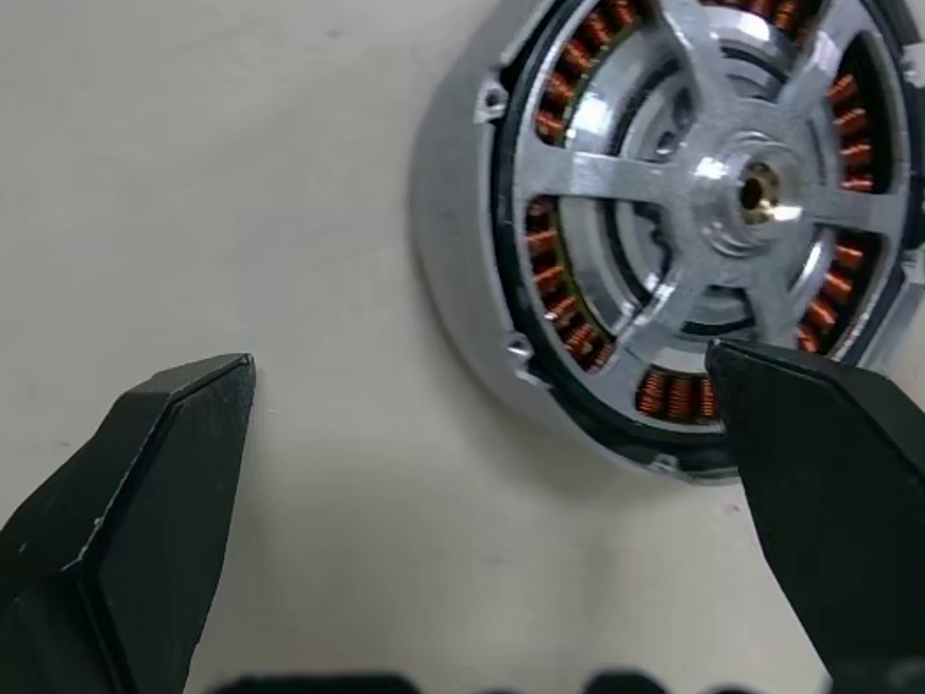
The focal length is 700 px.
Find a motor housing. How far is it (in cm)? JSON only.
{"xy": [465, 253], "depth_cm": 10.5}
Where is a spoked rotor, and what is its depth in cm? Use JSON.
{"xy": [726, 188], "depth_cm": 10.8}
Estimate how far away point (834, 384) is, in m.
0.076
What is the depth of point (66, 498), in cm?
6.4
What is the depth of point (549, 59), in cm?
9.5
